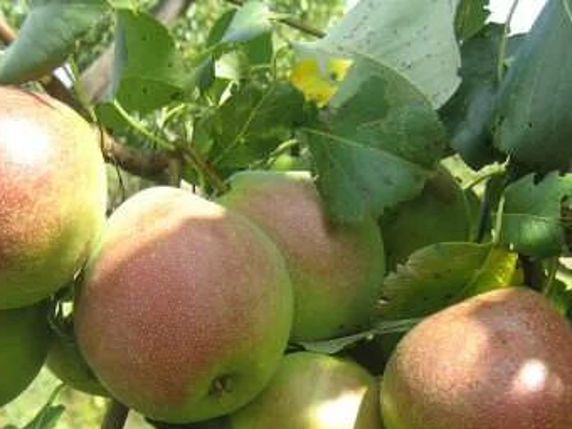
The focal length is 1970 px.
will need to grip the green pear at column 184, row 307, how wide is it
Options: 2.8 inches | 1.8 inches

2.8 inches

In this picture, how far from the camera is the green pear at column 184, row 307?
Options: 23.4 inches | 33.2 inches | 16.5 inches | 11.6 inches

23.4 inches

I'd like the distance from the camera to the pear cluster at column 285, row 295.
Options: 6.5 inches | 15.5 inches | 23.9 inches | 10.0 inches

23.9 inches

